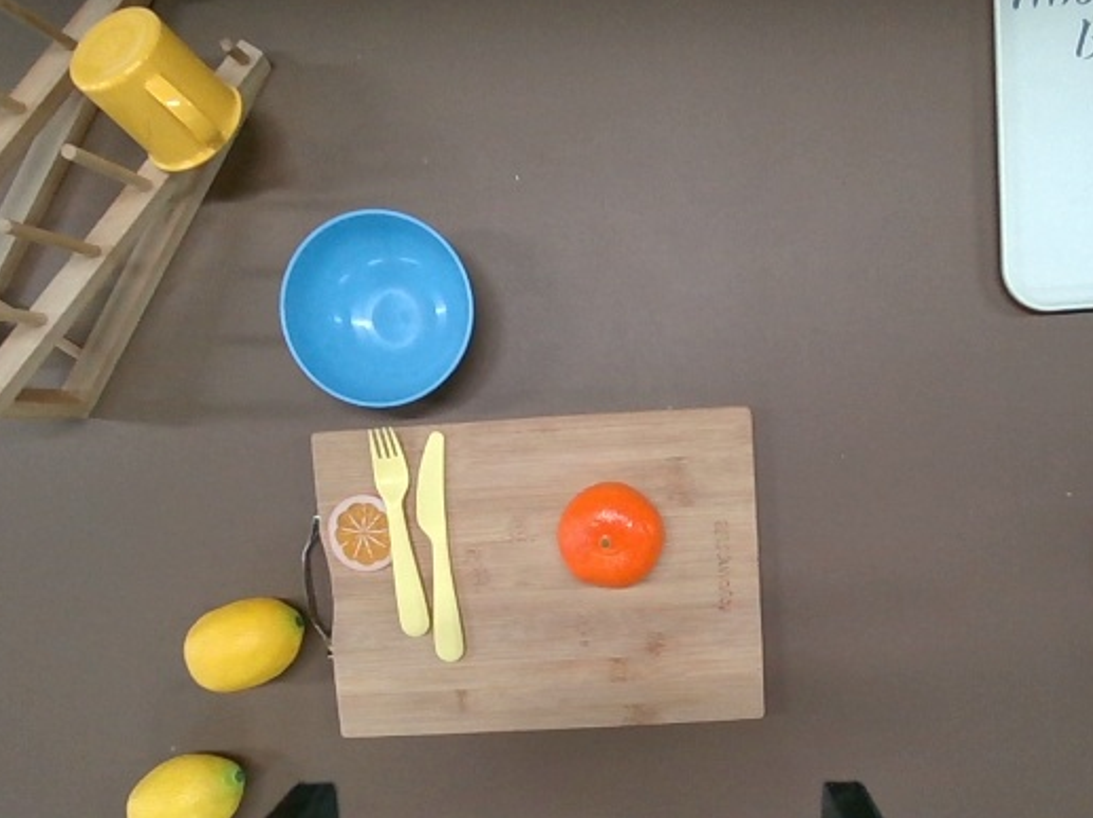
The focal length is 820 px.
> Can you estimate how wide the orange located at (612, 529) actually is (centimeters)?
7.3 cm
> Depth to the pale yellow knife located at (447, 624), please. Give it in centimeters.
61.9 cm
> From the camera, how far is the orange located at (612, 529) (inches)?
22.0 in
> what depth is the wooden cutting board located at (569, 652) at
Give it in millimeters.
621 mm
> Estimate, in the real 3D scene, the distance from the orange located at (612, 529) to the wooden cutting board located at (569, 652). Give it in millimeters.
119 mm
